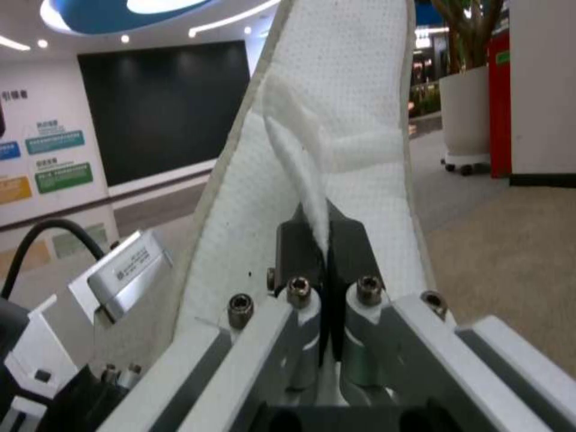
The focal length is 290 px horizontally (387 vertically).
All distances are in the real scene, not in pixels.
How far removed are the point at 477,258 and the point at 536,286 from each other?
19.0cm

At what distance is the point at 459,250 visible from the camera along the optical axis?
985 millimetres

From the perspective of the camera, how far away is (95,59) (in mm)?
5024

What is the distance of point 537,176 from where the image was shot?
1.339 meters

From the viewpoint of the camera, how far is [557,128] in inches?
49.27

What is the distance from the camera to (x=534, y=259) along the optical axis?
2.728 feet

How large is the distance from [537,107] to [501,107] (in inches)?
10.28

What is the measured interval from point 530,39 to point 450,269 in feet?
3.245

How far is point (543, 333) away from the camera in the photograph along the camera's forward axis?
591 millimetres

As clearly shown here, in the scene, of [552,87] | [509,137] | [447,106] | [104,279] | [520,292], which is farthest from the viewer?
[447,106]

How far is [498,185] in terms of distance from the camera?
1.497 metres

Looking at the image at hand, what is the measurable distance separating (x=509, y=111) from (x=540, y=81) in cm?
24.6

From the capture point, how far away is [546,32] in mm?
1225

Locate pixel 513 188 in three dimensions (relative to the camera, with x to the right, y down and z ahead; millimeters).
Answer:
(1100, -88, 1407)

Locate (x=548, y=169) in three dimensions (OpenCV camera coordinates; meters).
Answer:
(1.178, -0.146, 1.304)

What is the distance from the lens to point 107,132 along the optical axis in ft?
16.791

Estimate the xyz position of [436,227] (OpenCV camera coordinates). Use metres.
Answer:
(0.616, 0.045, 1.204)

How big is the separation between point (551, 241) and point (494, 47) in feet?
3.321

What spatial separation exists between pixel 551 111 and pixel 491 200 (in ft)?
1.199

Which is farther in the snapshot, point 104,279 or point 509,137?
point 509,137

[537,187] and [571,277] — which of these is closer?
[571,277]

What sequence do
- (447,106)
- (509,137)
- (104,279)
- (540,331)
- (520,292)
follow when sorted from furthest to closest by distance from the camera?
(447,106), (509,137), (520,292), (540,331), (104,279)

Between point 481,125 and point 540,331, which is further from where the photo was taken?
point 481,125
